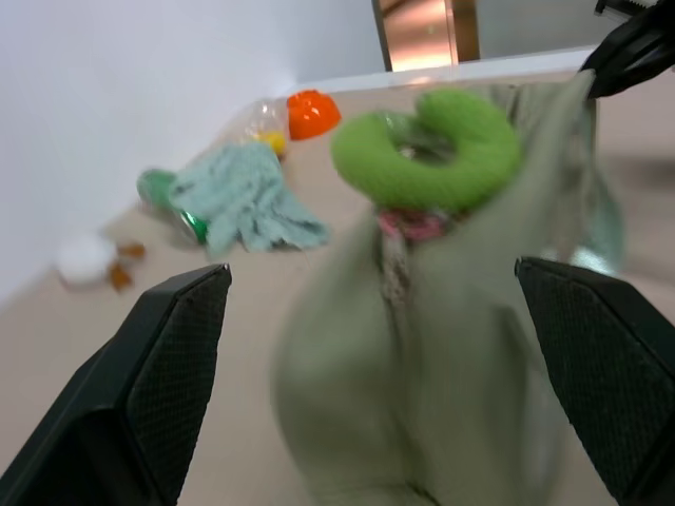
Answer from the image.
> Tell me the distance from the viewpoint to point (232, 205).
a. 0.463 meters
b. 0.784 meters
a.
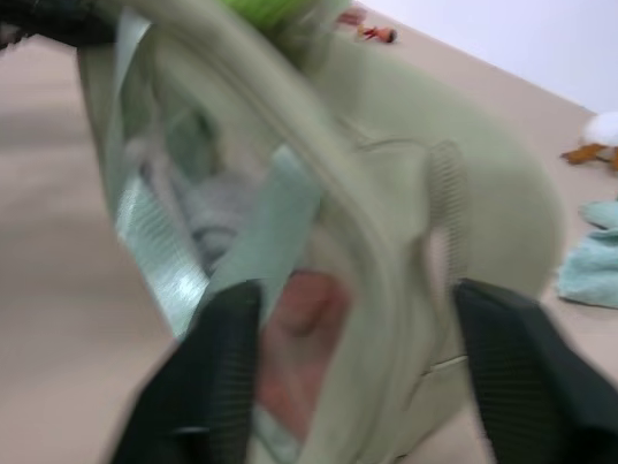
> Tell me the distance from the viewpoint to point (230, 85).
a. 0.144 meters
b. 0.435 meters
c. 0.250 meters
a.
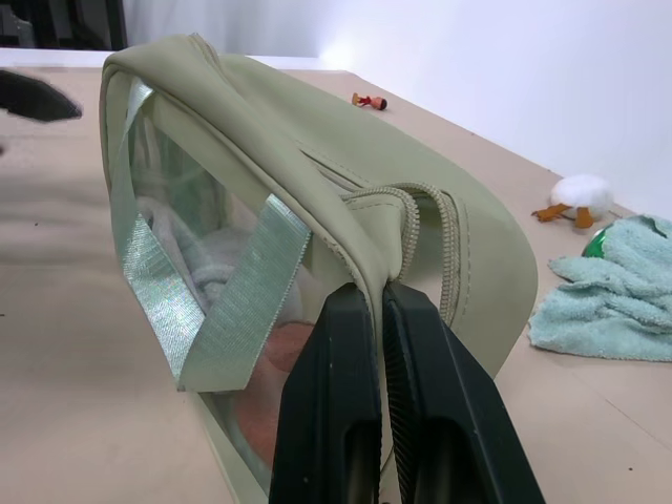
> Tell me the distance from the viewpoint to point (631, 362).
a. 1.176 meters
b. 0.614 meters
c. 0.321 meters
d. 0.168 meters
c.
